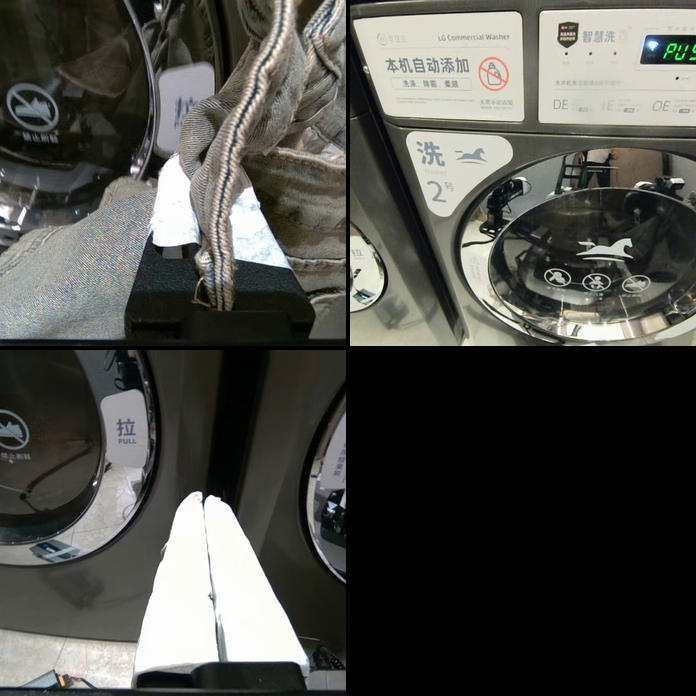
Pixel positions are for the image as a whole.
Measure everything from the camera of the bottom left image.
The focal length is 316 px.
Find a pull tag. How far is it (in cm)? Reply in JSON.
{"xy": [126, 430], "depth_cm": 38.3}
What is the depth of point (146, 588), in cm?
62.0
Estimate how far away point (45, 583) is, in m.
0.62
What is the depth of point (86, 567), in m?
0.58
